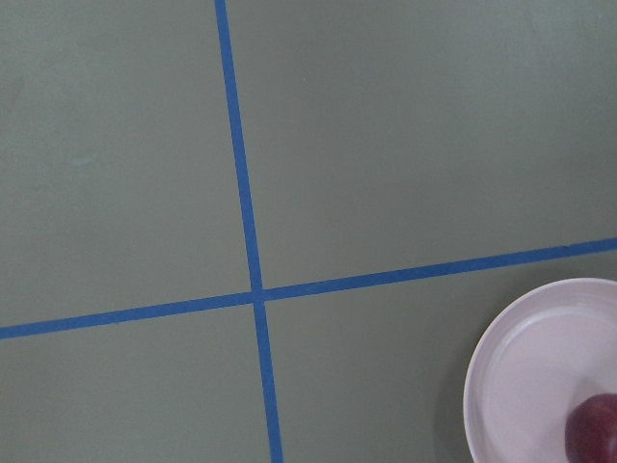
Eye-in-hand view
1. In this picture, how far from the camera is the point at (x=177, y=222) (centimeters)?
about 39.3 cm
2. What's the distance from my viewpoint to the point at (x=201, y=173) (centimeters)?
about 39.7 cm
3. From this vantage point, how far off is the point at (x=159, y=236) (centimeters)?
about 39.2 cm
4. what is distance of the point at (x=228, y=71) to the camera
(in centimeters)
about 40.7 cm
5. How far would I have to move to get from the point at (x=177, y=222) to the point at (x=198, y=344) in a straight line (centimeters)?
about 10.7 cm
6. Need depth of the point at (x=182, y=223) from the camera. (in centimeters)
about 39.3 cm
